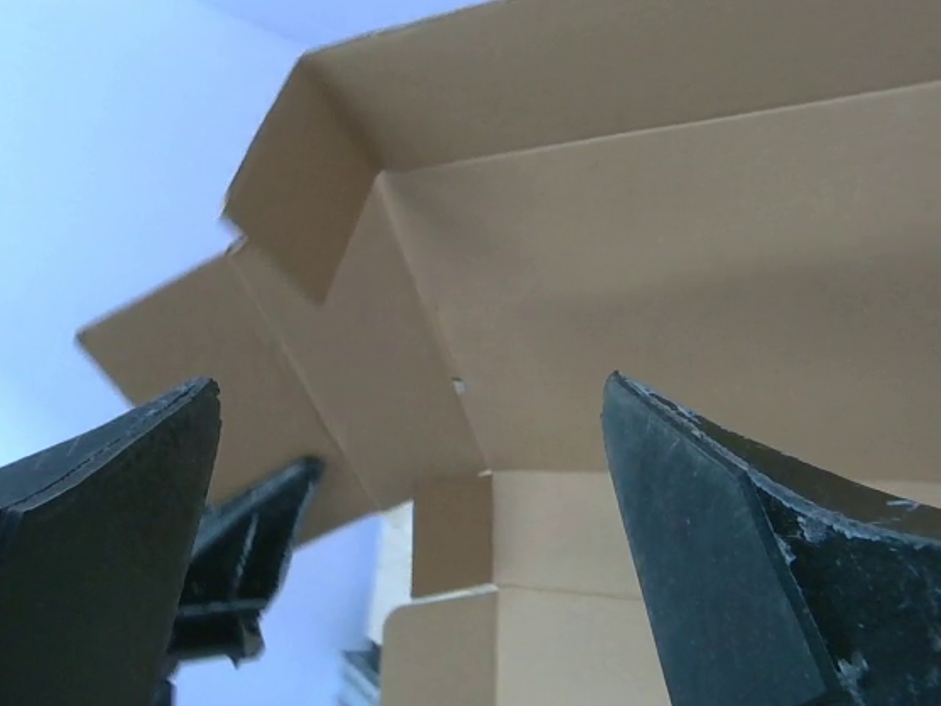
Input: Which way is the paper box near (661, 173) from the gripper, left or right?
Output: Right.
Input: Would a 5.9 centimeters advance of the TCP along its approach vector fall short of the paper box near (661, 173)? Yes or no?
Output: Yes.
